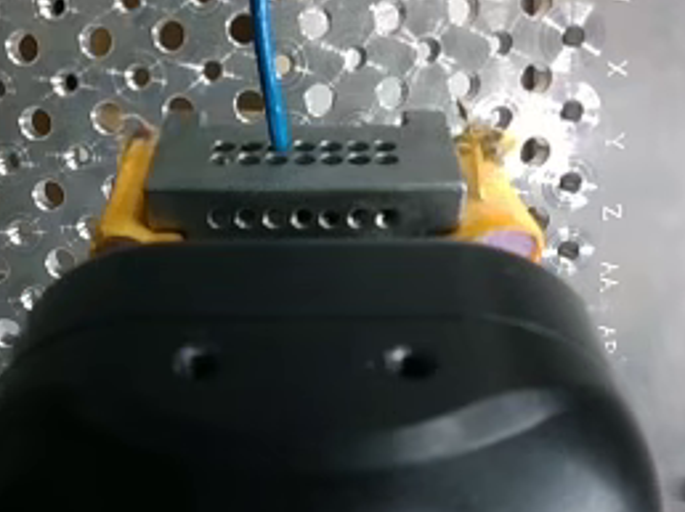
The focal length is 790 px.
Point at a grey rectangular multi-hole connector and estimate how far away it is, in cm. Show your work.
Position in the image: (367, 179)
Edges: (149, 177), (460, 173)
Apparent size = sqrt((460 - 149)^2 + (177 - 173)^2) = 311 px
Actual size ≈ 4.7 cm
Distance from the camera = focal length * actual size / apparent size = 790 * 4.7 / 311 = 11.9 cm
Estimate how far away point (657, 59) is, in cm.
22.4
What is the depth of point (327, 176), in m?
0.120
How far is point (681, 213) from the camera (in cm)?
23.6
